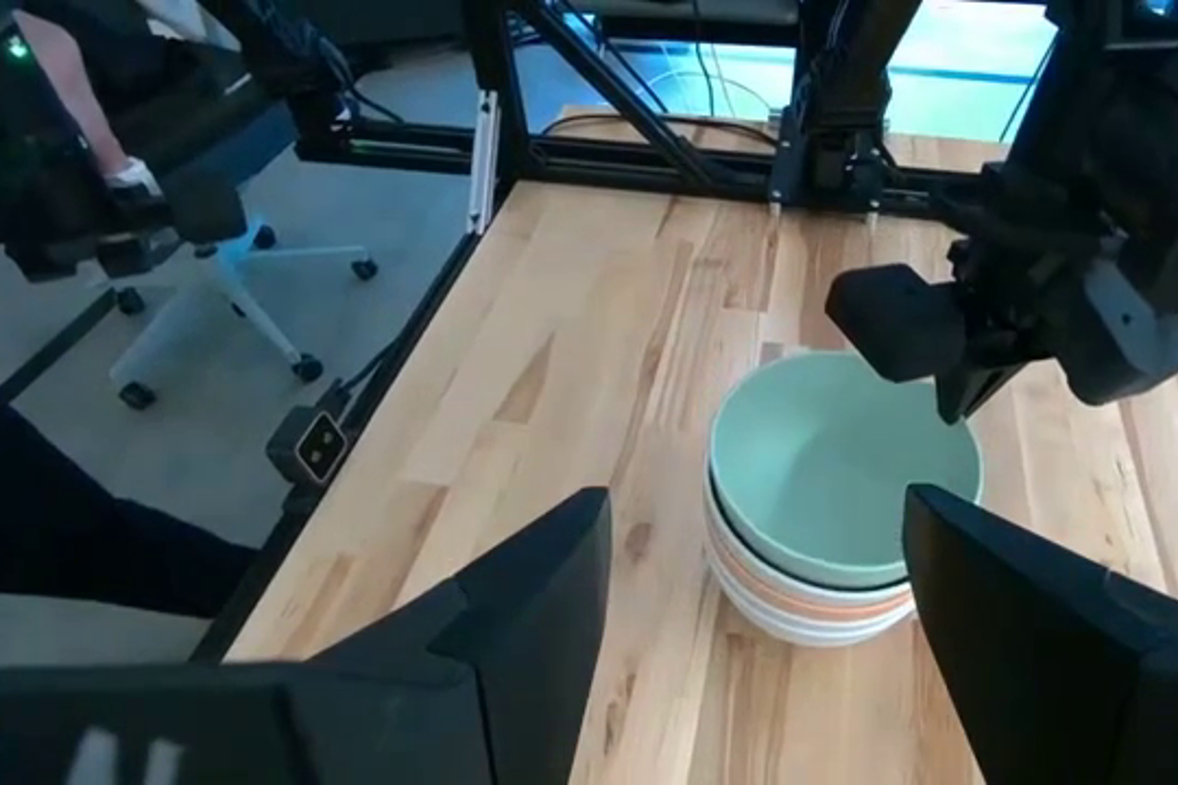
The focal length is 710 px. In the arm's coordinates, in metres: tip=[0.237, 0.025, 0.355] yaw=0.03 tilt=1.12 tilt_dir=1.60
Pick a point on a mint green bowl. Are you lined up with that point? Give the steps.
Mint green bowl: pixel (836, 472)
Going straight down, the gripper lands: below the image
Gap right in the image ≈ 0.073 m
Gap up in the image ≈ 0.191 m
Image right, in the arm's axes = (cos(yaw), sin(yaw)) = (cos(0.03), sin(0.03)) = (1.000, 0.030)
Image up, in the arm's axes = (-sin(yaw), cos(yaw)) = (-0.030, 1.000)
Move = gap right · image right + gap up · image up = 0.073 · (1.000, 0.030) + 0.191 · (-0.030, 1.000) = (0.067, 0.193) m
Goal = tip + move = (0.237, 0.025) + (0.067, 0.193) = (0.304, 0.218) m
Length of the move = √(0.067² + 0.193²) = 0.204 m
Lined up (within 0.02 m)? 0.204 ≥ 0.02, so no
